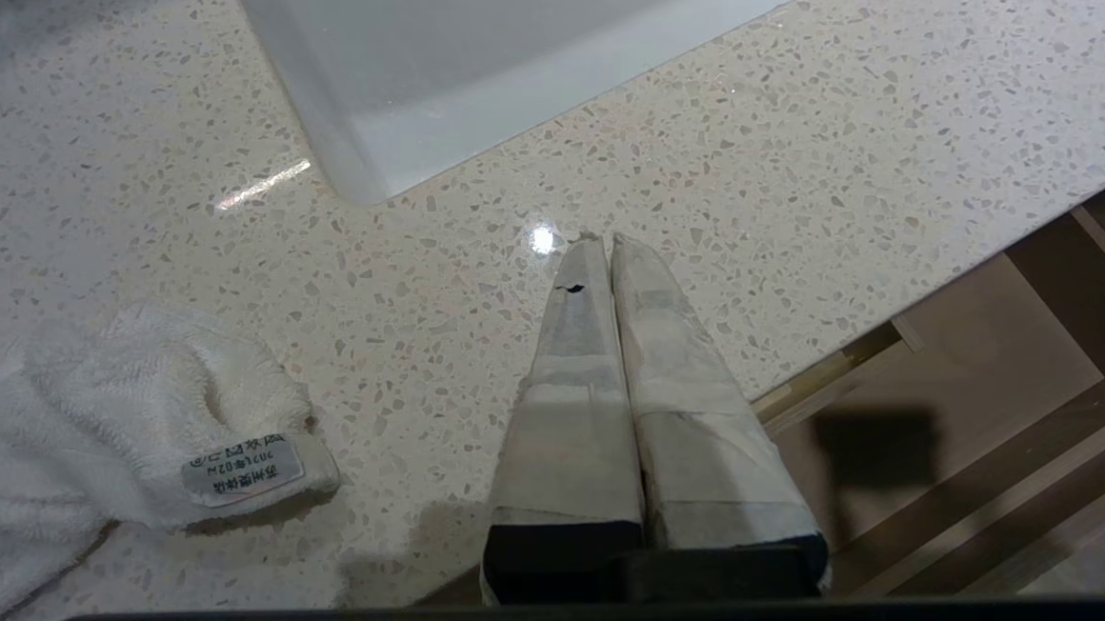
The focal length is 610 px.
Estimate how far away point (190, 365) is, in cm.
18.7
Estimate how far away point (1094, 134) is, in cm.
23.6
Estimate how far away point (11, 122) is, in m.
0.244
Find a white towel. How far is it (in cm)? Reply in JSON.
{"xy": [135, 422], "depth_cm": 17.1}
